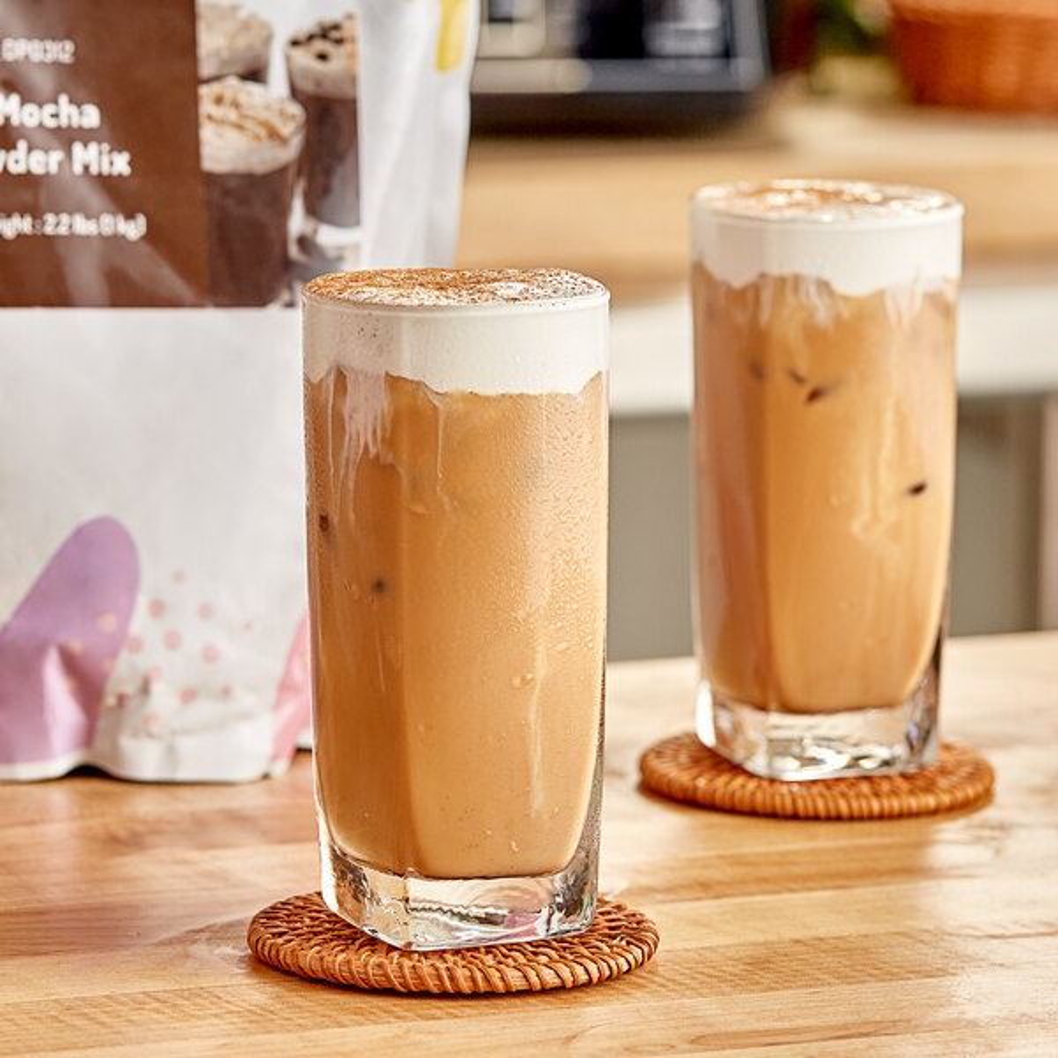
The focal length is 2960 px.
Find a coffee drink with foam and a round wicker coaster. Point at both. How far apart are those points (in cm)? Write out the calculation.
Coffee drink with foam: pixel (459, 598), depth ~ 67.5 cm
Round wicker coaster: pixel (448, 970), depth ~ 68.0 cm
Gap in the image plane ~ 8.6 cm
Depth gap = 68.0 - 67.5 = 0.5 cm
Distance = sqrt(gap in the image plane**2 + depth gap**2) = sqrt(8.6**2 + 0.5**2) = 8.6 cm
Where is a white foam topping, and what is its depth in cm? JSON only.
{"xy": [459, 328], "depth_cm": 66.1}
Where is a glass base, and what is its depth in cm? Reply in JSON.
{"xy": [459, 903], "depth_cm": 69.5}
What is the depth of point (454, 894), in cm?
69.4
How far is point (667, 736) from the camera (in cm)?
86.4
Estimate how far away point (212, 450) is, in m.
0.827
